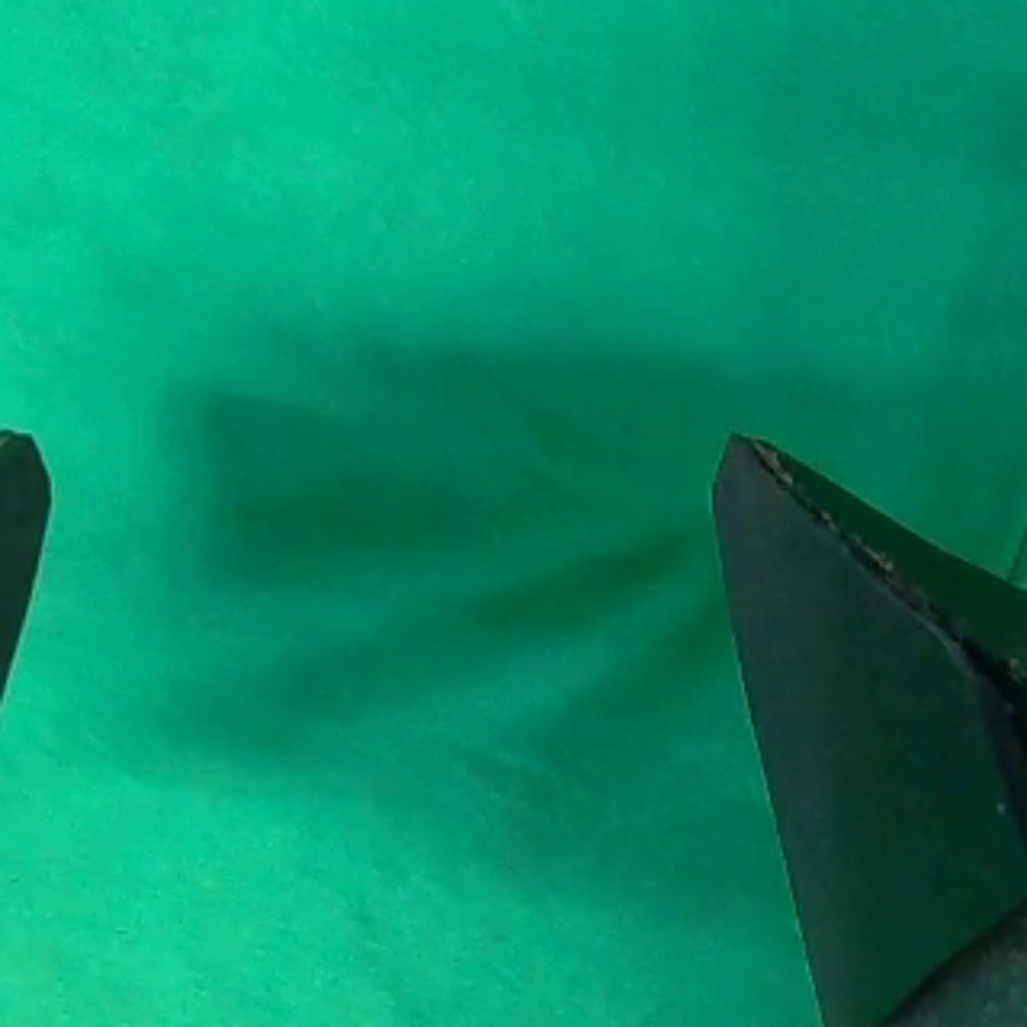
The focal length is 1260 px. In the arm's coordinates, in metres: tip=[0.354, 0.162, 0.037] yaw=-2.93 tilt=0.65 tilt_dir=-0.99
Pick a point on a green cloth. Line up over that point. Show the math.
Green cloth: at (383, 43)
Spot straight below the gripper: (428, 403)
Gap right in the image ≈ -0.005 m
Gap up in the image ≈ 0.048 m
Image right, in the arm's axes = (cos(yaw), sin(yaw)) = (cos(-2.93), sin(-2.93)) = (-0.978, -0.210)
Image up, in the arm's axes = (-sin(yaw), cos(yaw)) = (0.210, -0.978)
Move = gap right × image right + gap up × image up = -0.005 × (-0.978, -0.210) + 0.048 × (0.210, -0.978) = (0.015, -0.046) m
Goal = tip + move = (0.354, 0.162) + (0.015, -0.046) = (0.369, 0.116) m
Length of the move = √(0.015² + (-0.046)²) = 0.048 m
Lined up before moving (within 0.02 m)? 0.048 ≥ 0.02, so no
